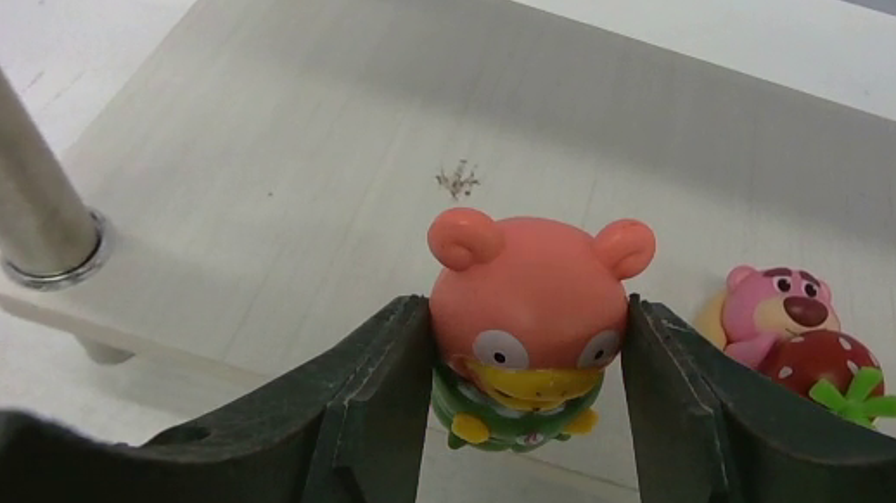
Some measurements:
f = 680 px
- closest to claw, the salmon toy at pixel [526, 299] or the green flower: salmon toy
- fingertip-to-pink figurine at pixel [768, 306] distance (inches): 4
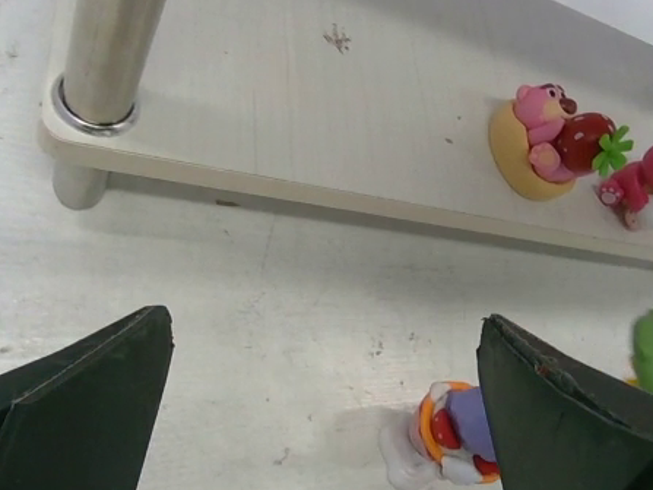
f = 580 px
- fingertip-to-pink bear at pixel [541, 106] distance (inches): 9
